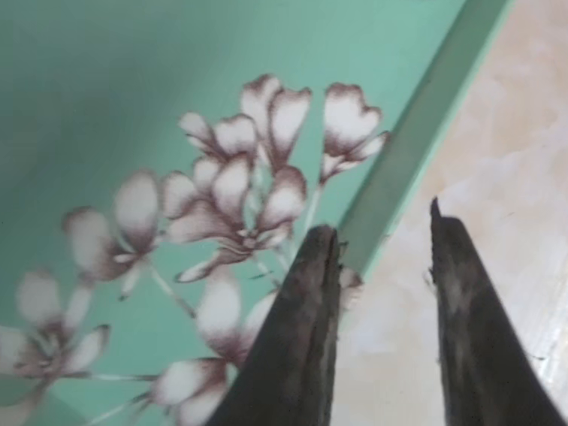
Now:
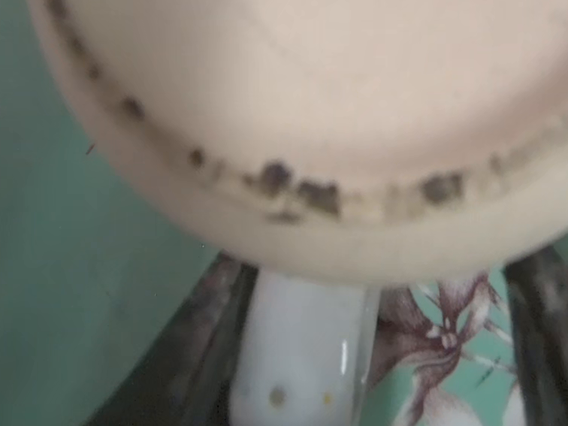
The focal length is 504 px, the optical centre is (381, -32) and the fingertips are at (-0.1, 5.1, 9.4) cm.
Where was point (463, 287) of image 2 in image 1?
[278, 216]
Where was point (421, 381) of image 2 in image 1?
[218, 256]
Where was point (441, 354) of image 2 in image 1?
[240, 247]
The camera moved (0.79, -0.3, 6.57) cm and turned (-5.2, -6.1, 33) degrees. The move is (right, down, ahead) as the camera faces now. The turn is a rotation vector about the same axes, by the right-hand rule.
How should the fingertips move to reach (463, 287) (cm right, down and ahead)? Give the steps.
Match in image 1: (278, 216)
Lens distortion: small
Without the rotation = (278, 216) rotated by (5.2, 6.1, -33) degrees = (465, 164)
Disparity in y = 164 - 287 = -123 px
Pixels from centre = 164 - (-32) = 196 px
Depth = (focal length · move down - pixels from centre · move ahead) / disparity = (504 · (-0.3) - 196 · 6.57) / (-123) = (-151.2 - 1287.72) / (-123) = -1438.92 / (-123) = 11.7 cm
Right of the camera ≈ 1.9 cm
Down from the camera ≈ 6.9 cm
Offset = (right, down, depth) - fingertips = (1.9, 6.9, 11.7) - (-0.1, 5.1, 9.4) = (2.0, 1.8, 2.3) cm
Would the fingertips close on that exact spot? no
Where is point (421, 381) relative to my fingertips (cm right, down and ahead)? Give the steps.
Match in image 1: (218, 256)
Lens distortion: small
Without the rotation = (218, 256) rotated by (5.2, 6.1, -33) degrees = (437, 222)
Disparity in y = 222 - 381 = -159 px
Pixels from centre = 222 - (-32) = 254 px
Depth = (focal length · move down - pixels from centre · move ahead) / disparity = (504 · (-0.3) - 254 · 6.57) / (-159) = (-151.2 - 1668.78) / (-159) = -1819.98 / (-159) = 11.4 cm
Right of the camera ≈ 0.9 cm
Down from the camera ≈ 8.8 cm
Offset = (right, down, depth) - fingertips = (0.9, 8.8, 11.4) - (-0.1, 5.1, 9.4) = (1.0, 3.7, 2.0) cm
Would the fingertips close on that exact spot? no
